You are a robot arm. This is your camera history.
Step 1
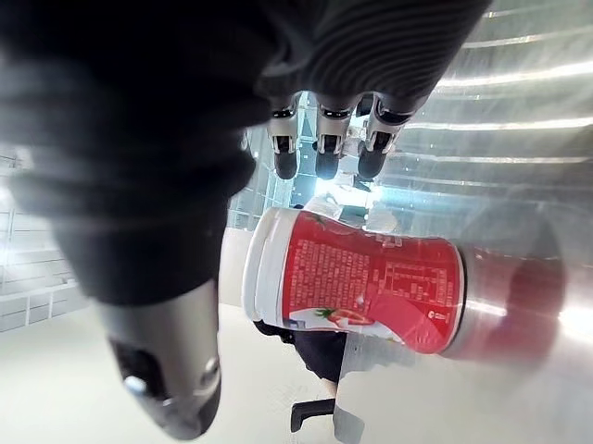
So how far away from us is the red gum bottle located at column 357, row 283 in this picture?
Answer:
100 mm
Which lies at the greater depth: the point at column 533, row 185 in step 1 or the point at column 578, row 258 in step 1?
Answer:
The point at column 533, row 185 in step 1
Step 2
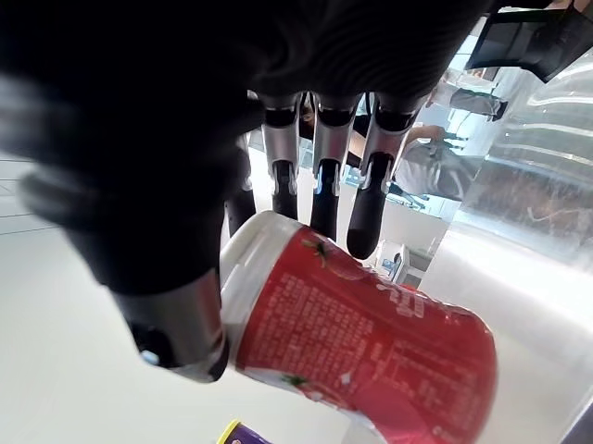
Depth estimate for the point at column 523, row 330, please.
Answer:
265 mm
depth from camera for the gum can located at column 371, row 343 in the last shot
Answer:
91 mm
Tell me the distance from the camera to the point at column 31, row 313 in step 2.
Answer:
1222 mm
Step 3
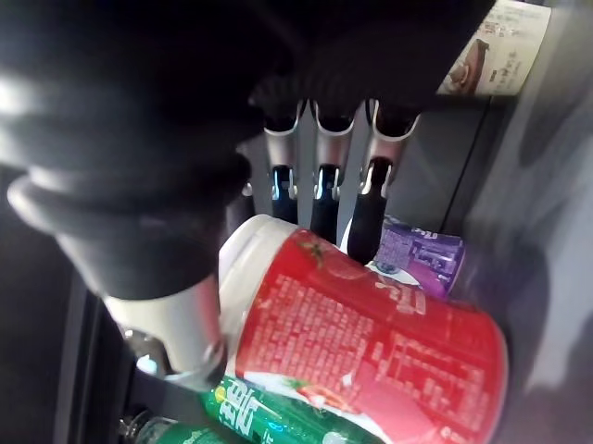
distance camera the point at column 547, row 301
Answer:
81 mm
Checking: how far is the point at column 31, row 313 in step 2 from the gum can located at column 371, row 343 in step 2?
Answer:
1657 mm
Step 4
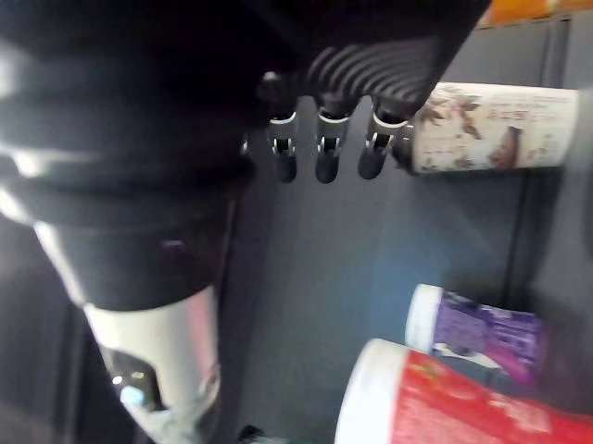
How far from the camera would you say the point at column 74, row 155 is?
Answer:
44 mm
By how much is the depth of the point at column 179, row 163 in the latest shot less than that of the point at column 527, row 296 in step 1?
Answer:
51 mm
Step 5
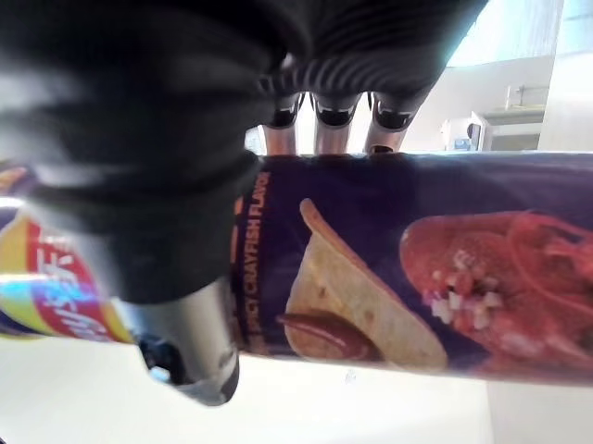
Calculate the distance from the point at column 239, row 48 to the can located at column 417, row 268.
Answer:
63 mm
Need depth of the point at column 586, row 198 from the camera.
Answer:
70 mm
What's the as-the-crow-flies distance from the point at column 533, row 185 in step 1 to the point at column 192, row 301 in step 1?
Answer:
154 mm
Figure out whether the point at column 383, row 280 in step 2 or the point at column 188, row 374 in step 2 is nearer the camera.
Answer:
The point at column 188, row 374 in step 2
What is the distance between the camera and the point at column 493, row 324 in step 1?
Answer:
100 mm
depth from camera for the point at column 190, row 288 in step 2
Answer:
65 mm
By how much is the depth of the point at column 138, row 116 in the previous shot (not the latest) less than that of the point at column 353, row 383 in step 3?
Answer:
46 mm
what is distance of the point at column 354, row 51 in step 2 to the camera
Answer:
67 mm
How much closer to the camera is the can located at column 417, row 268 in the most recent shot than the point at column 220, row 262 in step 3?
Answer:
30 mm
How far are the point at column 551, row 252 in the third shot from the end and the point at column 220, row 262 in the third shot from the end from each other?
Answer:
108 mm
